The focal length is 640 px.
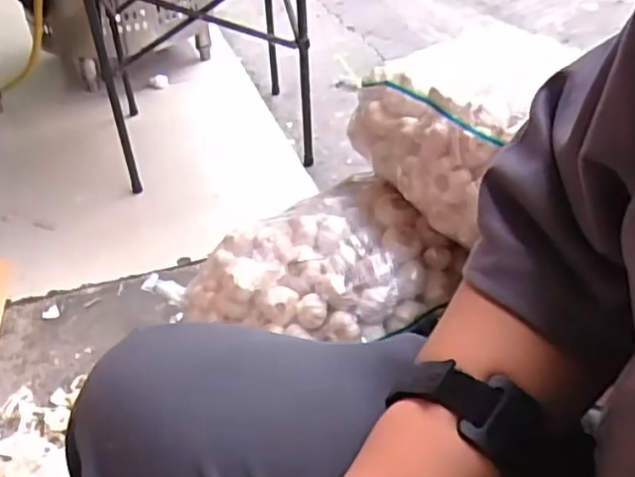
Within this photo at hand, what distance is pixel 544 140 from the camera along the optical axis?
35.3cm

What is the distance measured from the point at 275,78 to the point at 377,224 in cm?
92.8

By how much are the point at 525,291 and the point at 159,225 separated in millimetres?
1116

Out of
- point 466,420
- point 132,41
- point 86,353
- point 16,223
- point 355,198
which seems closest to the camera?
point 466,420

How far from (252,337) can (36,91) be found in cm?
153.8

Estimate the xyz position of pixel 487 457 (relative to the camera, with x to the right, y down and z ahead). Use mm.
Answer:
(73, 95, 291)

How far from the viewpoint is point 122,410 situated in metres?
0.359

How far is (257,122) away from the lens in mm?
1701

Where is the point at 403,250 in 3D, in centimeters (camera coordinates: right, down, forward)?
(11.0, 1.5, 84.3)

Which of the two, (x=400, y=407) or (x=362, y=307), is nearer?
(x=400, y=407)

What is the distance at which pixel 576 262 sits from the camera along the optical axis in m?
0.329

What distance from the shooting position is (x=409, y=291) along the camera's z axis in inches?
32.70

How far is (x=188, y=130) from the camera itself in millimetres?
1643

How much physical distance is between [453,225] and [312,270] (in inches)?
7.33

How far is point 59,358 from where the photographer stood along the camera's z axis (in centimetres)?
100.9

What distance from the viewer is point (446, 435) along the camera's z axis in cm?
29.1

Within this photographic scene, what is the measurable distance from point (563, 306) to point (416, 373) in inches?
3.06

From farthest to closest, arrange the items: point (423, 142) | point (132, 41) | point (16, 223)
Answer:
point (132, 41)
point (16, 223)
point (423, 142)

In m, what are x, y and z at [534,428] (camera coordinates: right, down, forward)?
(0.097, 0.085, 0.303)

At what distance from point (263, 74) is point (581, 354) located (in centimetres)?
157.3

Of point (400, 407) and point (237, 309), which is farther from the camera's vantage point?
point (237, 309)

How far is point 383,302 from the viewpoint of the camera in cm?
82.3
